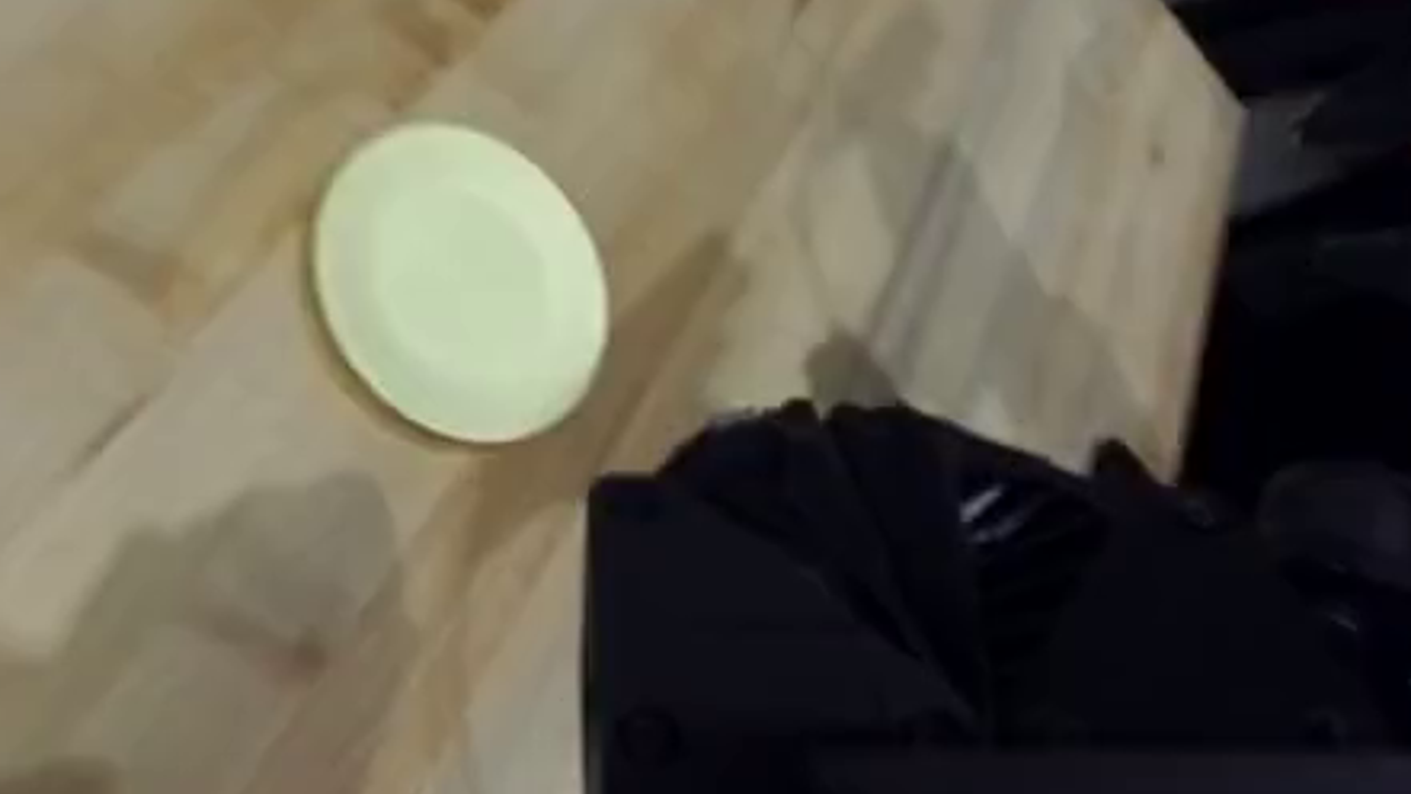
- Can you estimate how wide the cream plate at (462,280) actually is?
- around 11.6cm
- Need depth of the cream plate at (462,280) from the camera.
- around 40.4cm
